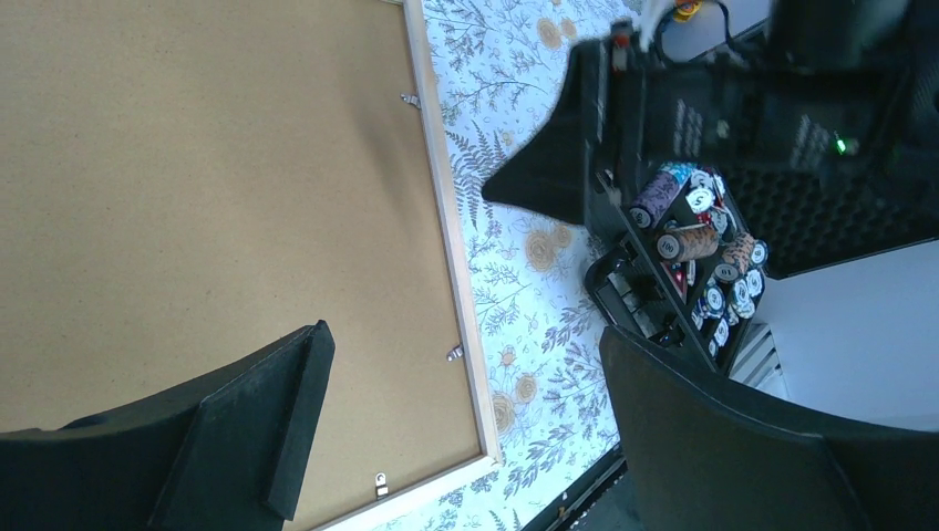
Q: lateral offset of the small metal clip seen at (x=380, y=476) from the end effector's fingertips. Approximately 6.9 cm left.
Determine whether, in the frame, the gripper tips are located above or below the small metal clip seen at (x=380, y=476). In the frame, the gripper tips are above the small metal clip seen at (x=380, y=476).
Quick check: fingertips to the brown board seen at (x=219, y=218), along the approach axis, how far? Roughly 15.5 cm ahead of the tips.
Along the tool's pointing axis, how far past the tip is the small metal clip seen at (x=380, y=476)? About 3.3 cm along the axis.
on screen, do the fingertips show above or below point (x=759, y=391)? In the photo, the fingertips are above point (x=759, y=391).
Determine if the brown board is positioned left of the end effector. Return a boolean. True
